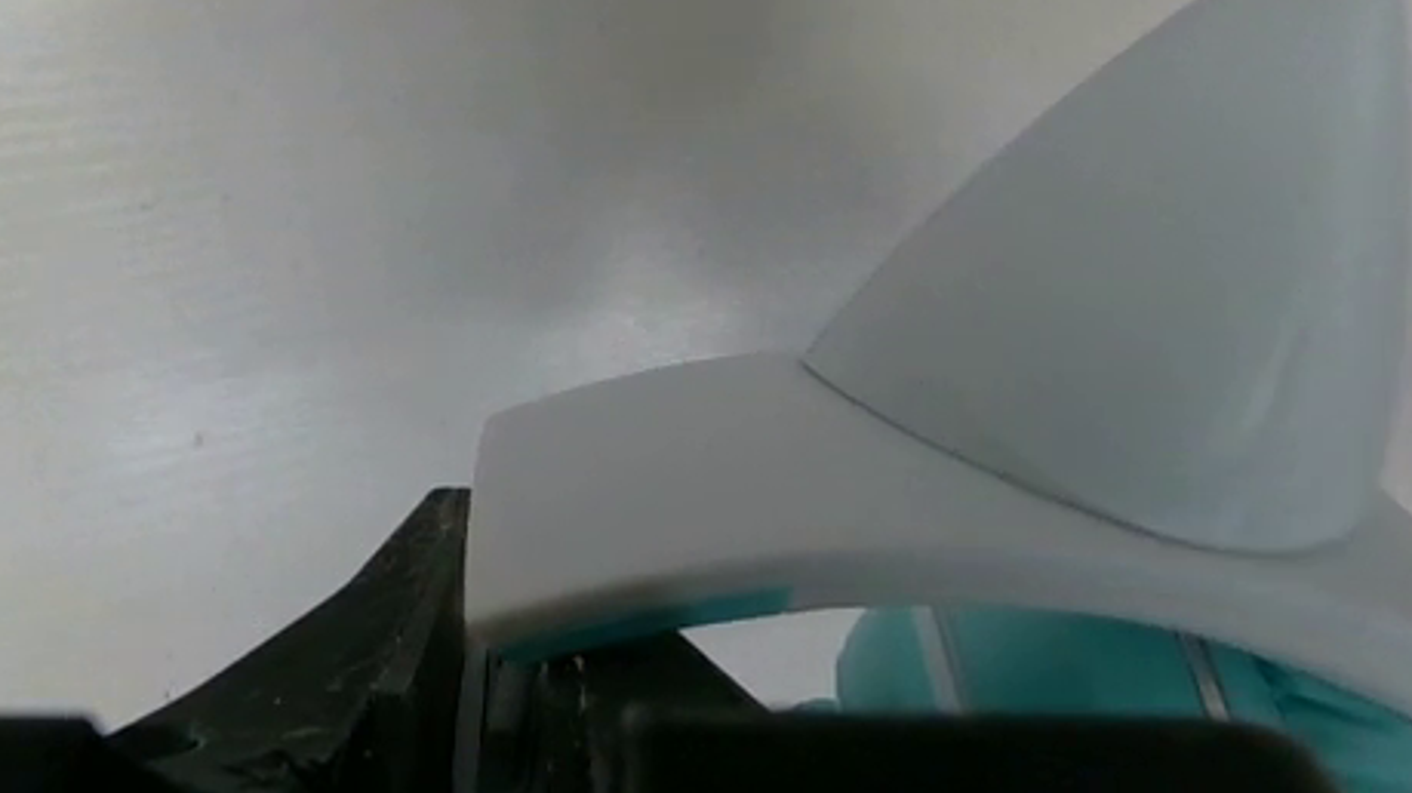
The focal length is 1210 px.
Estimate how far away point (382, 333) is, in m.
0.27
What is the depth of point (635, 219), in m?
0.28
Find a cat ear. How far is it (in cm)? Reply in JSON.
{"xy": [1145, 324], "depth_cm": 9.0}
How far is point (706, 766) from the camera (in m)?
0.04
